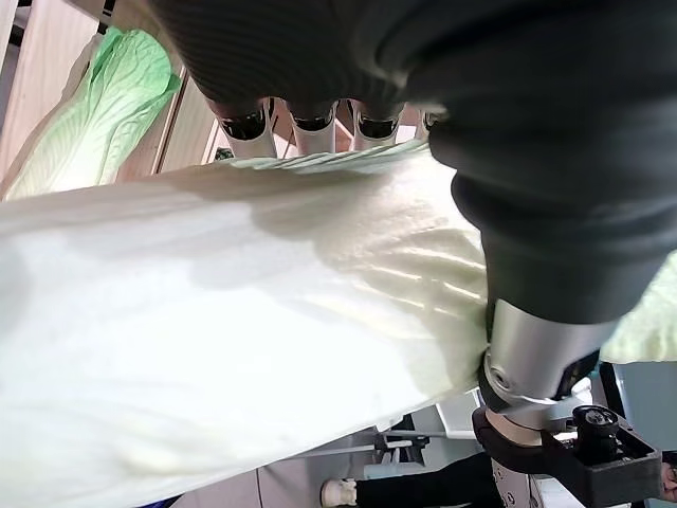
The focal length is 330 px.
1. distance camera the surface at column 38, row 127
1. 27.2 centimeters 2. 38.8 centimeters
2
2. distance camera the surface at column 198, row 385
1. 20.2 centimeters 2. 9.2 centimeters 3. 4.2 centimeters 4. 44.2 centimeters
2
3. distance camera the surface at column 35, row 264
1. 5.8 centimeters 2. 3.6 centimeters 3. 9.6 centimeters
3
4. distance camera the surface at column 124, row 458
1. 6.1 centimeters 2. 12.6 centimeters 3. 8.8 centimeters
3
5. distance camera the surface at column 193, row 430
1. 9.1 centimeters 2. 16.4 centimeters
1
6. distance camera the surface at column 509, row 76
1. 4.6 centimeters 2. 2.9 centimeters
1
